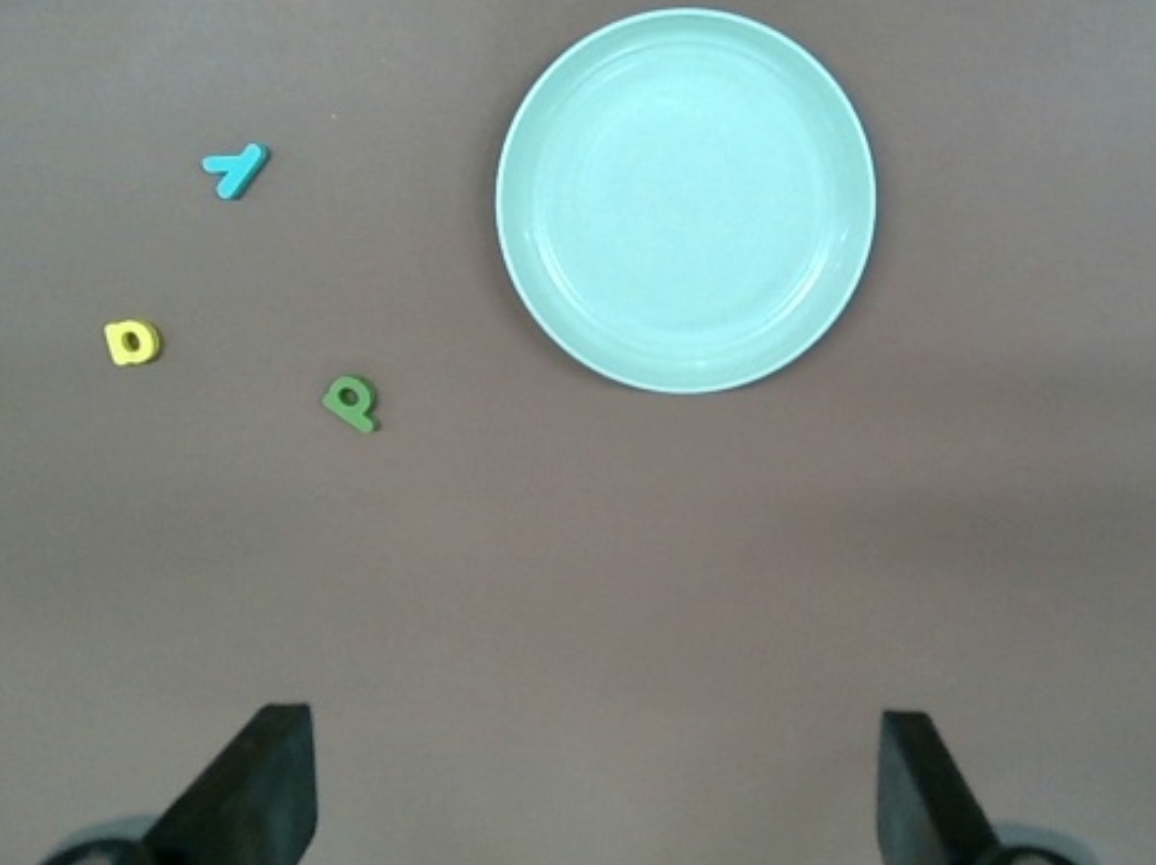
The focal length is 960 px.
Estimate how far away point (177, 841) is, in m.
0.113
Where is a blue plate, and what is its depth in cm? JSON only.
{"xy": [688, 187], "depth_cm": 52.0}
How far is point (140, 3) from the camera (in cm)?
50.0
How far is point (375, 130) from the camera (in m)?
0.517
